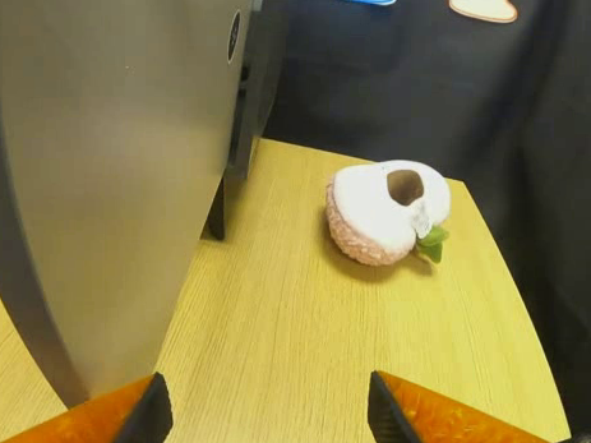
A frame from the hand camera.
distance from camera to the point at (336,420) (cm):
31.7
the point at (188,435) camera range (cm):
27.8
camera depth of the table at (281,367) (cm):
35.8
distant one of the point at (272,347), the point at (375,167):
point at (375,167)
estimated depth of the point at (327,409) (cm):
32.6
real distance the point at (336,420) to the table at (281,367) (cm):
7.8
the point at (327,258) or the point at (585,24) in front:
point at (327,258)
